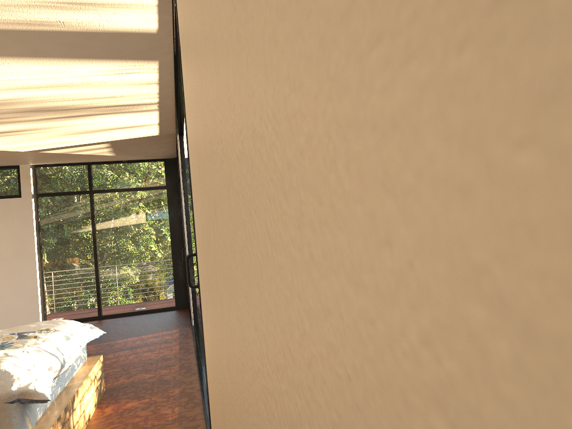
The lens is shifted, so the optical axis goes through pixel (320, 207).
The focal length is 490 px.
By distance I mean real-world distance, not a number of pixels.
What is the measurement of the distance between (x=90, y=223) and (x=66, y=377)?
5.29m

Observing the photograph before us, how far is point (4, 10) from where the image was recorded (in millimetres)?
2578

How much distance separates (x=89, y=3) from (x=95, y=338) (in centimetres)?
233

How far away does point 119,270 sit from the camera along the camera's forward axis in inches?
309

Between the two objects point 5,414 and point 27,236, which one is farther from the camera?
point 27,236

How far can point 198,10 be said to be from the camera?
2.10 ft

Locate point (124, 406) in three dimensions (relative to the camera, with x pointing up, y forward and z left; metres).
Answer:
(-1.34, 3.31, 1.32)

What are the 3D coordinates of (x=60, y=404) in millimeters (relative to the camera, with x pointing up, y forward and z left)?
(-1040, 2598, 1369)

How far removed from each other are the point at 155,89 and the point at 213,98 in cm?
426

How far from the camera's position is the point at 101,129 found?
5.35m

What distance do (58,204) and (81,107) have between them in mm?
3850

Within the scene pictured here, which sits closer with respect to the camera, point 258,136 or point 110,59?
point 258,136

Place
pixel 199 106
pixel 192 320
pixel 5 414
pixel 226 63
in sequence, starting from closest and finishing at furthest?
pixel 226 63, pixel 199 106, pixel 5 414, pixel 192 320

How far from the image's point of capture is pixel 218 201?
1.89 feet

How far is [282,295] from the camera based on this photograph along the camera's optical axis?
0.81ft

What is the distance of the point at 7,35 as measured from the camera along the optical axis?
2.84 m

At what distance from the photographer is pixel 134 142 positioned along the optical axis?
6.37m

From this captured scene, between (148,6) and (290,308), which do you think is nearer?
(290,308)

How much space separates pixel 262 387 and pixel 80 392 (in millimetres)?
3068

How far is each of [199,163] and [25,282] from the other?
777 centimetres

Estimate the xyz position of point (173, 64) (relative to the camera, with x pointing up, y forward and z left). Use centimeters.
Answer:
(114, 394, 117)

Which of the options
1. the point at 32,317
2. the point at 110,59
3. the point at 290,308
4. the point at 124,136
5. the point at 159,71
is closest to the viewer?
the point at 290,308

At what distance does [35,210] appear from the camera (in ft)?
24.8
